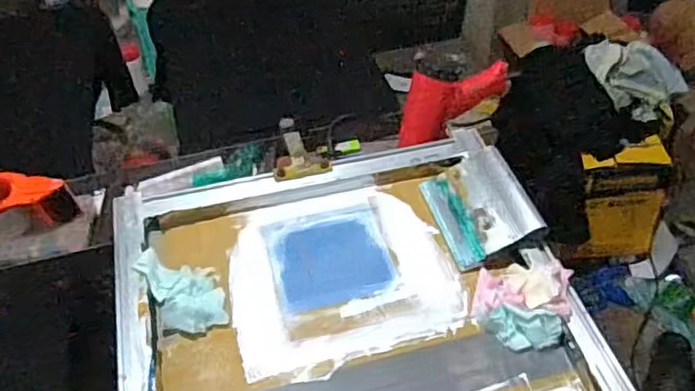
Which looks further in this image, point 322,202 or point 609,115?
point 609,115

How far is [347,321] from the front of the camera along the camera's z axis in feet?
2.507

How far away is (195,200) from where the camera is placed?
2.875 feet

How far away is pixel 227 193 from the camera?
88.7cm

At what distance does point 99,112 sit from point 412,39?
1618 mm

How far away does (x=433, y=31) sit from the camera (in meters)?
2.760

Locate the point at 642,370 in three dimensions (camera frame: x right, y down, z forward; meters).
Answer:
(0.806, 0.478, 1.720)

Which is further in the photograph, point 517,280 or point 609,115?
point 609,115

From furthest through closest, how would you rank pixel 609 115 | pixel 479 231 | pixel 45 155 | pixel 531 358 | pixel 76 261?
pixel 609 115
pixel 45 155
pixel 76 261
pixel 479 231
pixel 531 358

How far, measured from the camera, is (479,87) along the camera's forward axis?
3.360 ft

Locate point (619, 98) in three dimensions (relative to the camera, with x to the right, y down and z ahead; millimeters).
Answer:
(745, -265, 1722)

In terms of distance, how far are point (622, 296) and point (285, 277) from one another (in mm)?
1387

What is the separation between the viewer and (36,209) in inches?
35.91

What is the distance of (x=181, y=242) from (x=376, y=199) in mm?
274

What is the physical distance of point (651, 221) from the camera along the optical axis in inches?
71.28

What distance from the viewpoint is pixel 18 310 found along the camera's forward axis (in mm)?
886

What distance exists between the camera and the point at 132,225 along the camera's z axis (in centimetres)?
83.0

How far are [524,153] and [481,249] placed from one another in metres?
1.173

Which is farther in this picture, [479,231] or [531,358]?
[479,231]

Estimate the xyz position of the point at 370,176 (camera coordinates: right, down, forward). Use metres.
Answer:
(0.033, -0.027, 0.910)

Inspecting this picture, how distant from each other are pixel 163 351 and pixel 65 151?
0.717 metres

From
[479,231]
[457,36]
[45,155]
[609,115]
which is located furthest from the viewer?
[457,36]

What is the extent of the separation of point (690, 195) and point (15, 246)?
1786 mm
